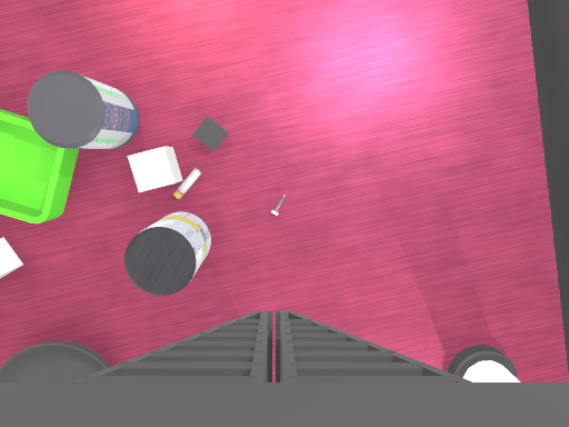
From the fingertips, how far forward (along the gripper axis) is the bolt, in centimeters? Return JSON.
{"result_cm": 38.2}
What's the left-right, up-down, front-back correction to get the jaws on the can at (x=81, y=112), in centimeters? Return JSON. Use signs: + is left and down and forward.
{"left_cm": 18.7, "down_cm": -9.8, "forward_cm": 27.6}
Before grasping the block at (x=155, y=168), what lateral and vertical alignment move is needed, in centimeters? Return JSON. Count left and down as positive.
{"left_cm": 13.9, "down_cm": -4.2}
How should I move, left or right, to get my gripper in line with the cube at (x=210, y=133)? Return JSON.
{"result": "left"}
What distance lies between the battery and the tips of the gripper, in centimeters? Return JSON.
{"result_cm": 39.3}
